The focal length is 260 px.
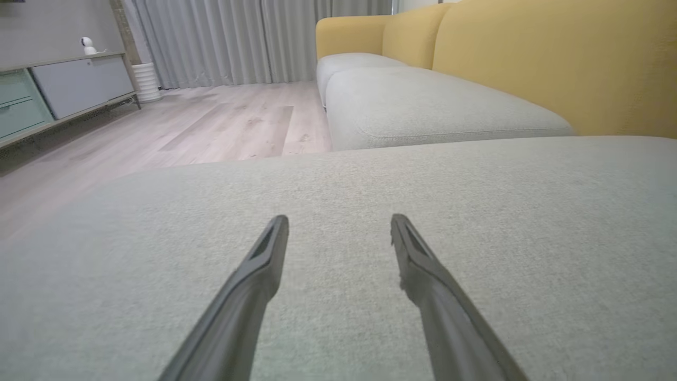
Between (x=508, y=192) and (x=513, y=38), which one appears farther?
(x=513, y=38)

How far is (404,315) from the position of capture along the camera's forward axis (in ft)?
0.515

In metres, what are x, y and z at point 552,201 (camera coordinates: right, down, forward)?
(0.203, -0.001, 0.240)

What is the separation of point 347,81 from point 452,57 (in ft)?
1.897

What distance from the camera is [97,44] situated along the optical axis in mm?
2233

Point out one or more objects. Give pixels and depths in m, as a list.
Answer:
- low cabinet (58, 89): 1.540 m

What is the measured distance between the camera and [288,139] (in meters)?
1.528

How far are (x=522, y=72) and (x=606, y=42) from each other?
26.6cm

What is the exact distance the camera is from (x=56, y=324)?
6.39 inches

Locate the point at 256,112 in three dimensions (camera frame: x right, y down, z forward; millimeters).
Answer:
(-666, -732, 2095)

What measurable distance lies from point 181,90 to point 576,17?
3678mm

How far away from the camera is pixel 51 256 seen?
0.733ft

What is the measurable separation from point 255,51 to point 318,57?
1105 millimetres

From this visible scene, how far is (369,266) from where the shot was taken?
0.614 feet

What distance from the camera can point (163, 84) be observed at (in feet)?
10.616

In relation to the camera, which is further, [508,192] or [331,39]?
[331,39]

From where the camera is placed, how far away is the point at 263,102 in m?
2.354
